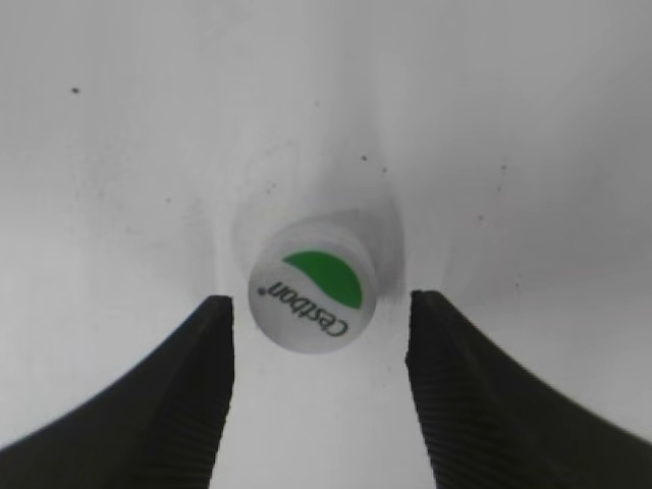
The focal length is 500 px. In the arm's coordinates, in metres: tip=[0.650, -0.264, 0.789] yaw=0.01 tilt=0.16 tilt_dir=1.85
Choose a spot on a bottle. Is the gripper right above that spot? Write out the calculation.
Bottle: at (313, 287)
Where the gripper would land: (323, 330)
Gap right in the image ≈ -0.003 m
Gap up in the image ≈ 0.013 m
Image right, in the arm's axes = (cos(yaw), sin(yaw)) = (cos(0.01), sin(0.01)) = (1.000, 0.010)
Image up, in the arm's axes = (-sin(yaw), cos(yaw)) = (-0.010, 1.000)
Move = gap right · image right + gap up · image up = -0.003 · (1.000, 0.010) + 0.013 · (-0.010, 1.000) = (-0.003, 0.013) m
New position = tip + move = (0.650, -0.264) + (-0.003, 0.013) = (0.647, -0.251) m
Length of the move = √((-0.003)² + 0.013²) = 0.013 m
Lined up (within 0.02 m)? 0.013 < 0.02, so yes
